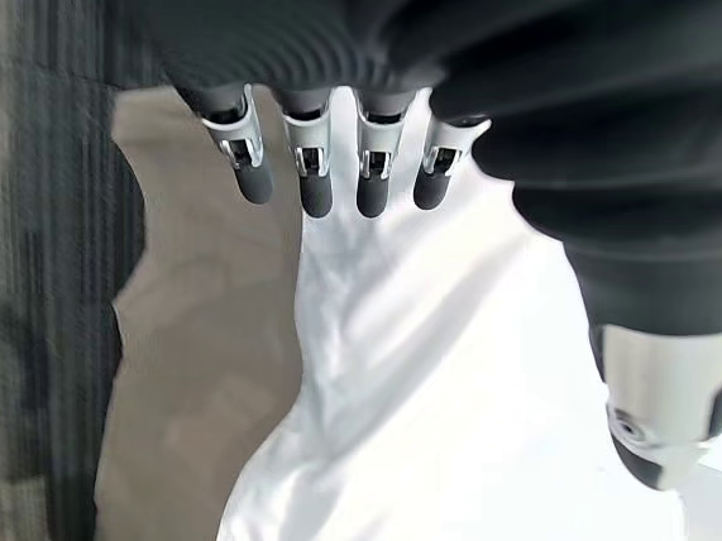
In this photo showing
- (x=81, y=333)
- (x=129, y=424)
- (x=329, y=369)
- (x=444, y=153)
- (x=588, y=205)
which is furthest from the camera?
(x=81, y=333)

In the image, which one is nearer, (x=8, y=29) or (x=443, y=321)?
(x=443, y=321)

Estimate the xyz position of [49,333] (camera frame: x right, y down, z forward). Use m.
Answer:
(-0.476, 0.097, 0.619)

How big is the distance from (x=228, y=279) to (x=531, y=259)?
0.878 feet

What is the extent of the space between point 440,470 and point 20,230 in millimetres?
642

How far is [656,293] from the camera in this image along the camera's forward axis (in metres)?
0.059

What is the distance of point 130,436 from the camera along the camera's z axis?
0.497 metres

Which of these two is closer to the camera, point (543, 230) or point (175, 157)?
point (543, 230)

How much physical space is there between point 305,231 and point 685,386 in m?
0.225

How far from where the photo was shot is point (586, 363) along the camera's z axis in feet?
1.013

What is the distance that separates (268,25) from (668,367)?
0.276 ft

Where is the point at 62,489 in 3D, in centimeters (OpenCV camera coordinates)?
(-50.3, 37.1, 66.0)

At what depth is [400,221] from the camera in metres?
0.262

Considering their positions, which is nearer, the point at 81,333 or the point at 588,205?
the point at 588,205

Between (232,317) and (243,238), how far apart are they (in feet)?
0.251

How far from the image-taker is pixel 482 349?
28.8 cm

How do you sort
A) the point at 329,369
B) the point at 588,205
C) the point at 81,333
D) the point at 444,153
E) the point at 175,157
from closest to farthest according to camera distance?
the point at 588,205, the point at 444,153, the point at 329,369, the point at 175,157, the point at 81,333

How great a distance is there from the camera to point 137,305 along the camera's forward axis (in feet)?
1.548

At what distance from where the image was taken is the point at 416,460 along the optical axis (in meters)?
0.288

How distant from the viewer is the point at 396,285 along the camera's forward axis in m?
0.267

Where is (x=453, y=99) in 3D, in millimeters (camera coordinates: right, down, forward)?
(15, -28, 66)

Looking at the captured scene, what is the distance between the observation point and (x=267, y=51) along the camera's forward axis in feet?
0.217

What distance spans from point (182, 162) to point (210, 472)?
0.303m
